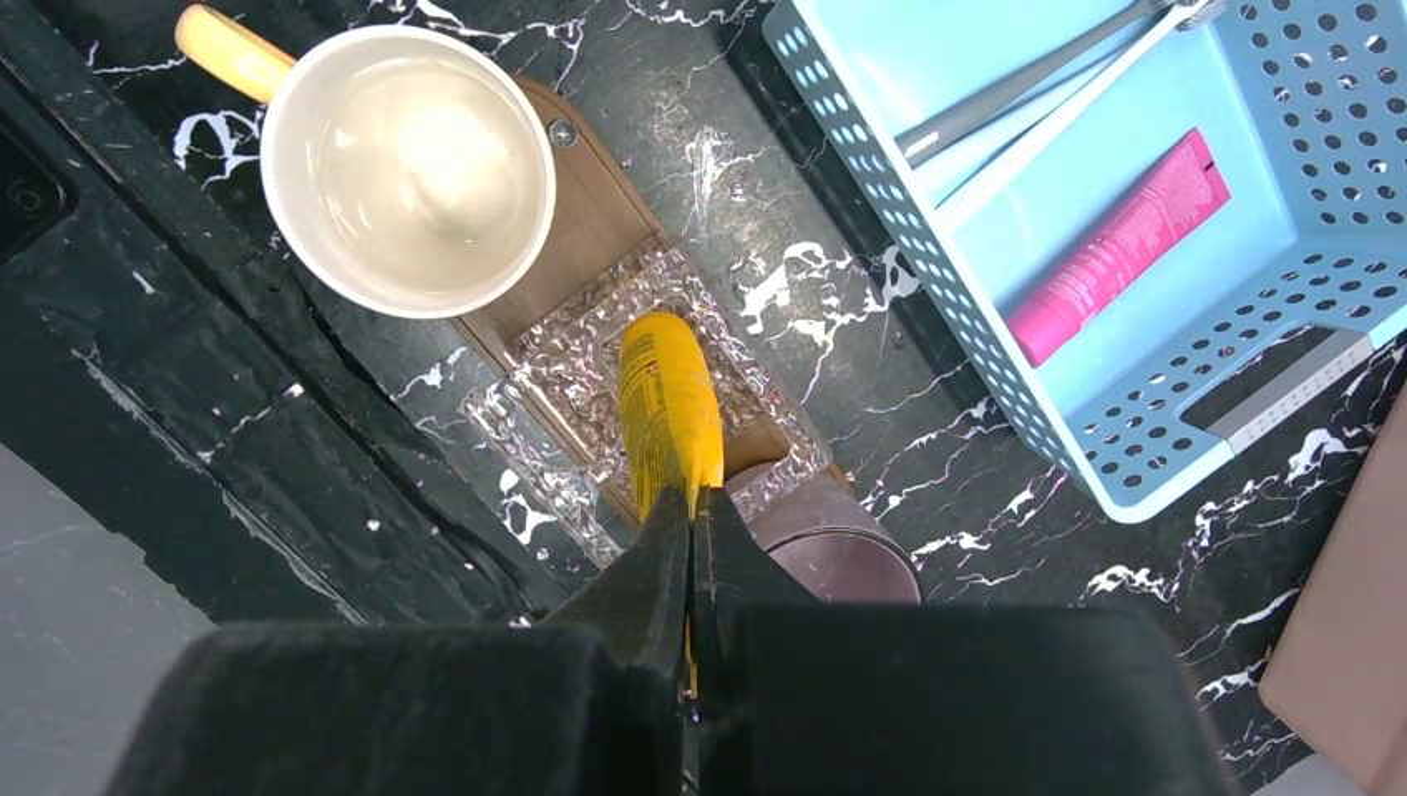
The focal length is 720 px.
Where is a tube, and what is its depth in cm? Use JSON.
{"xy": [1180, 194], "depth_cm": 37.0}
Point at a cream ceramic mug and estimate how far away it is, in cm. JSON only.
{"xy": [407, 174], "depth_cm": 23.8}
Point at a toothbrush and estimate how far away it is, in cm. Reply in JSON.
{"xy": [1062, 116], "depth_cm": 35.0}
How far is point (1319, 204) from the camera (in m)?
0.375
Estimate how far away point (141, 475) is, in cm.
34.0
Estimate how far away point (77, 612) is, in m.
0.354
